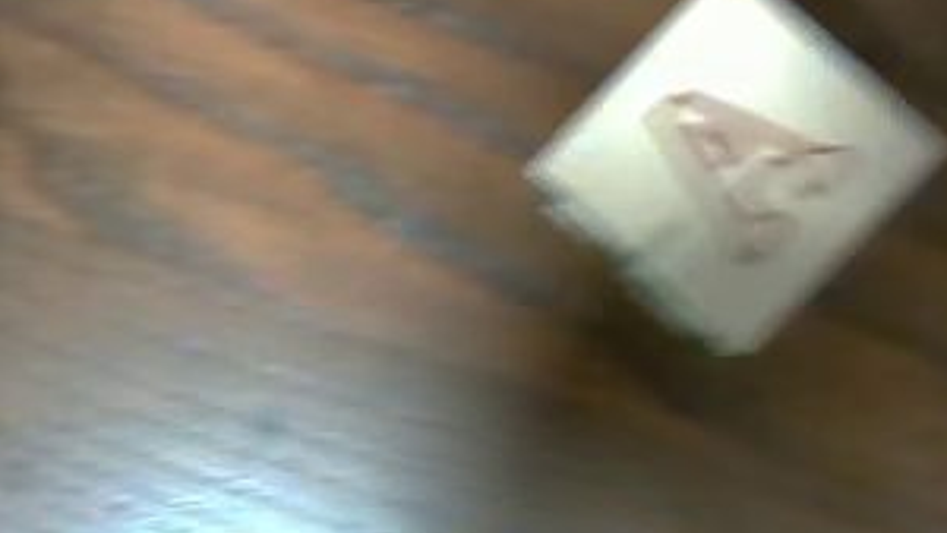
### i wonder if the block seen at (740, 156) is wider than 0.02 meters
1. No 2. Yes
2.

